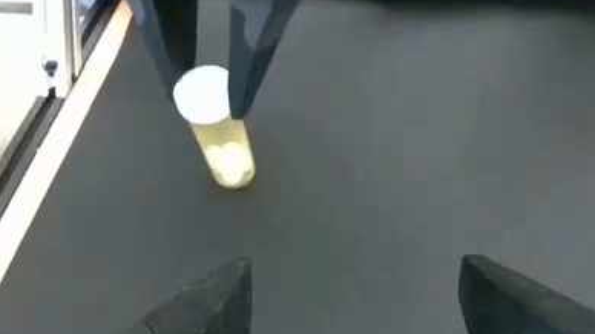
Operator: How far should the end effector advance along its axis to be level with the amber bottle at (226, 152)?
[a] 0.245 m
[b] 0.136 m
Robot: b
Operator: The amber bottle at (226, 152) — left of the gripper or not?
[a] No
[b] Yes
Robot: b
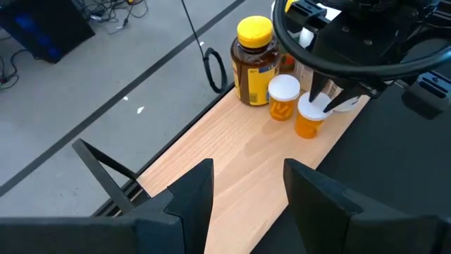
Operator: How far should the end effector advance along its axis to be level with the yellow-lidded amber jar at (255, 61)?
[a] 0.229 m
[b] 0.370 m
Robot: a
Operator: The yellow-lidded amber jar at (255, 61) — left of the gripper or not?
[a] No
[b] Yes
Robot: a
